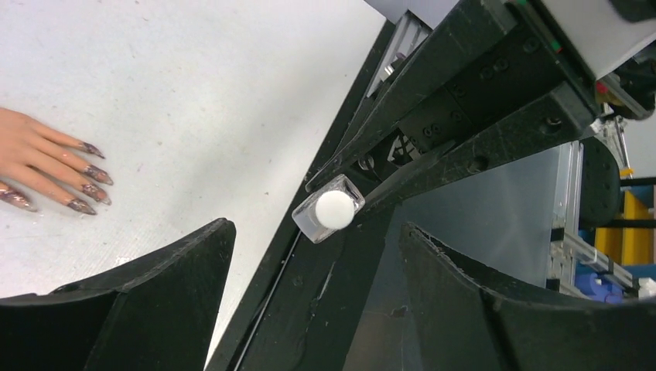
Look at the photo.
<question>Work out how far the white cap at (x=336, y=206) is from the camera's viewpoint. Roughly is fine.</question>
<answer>13cm</answer>
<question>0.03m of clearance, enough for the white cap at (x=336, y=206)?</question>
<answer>yes</answer>
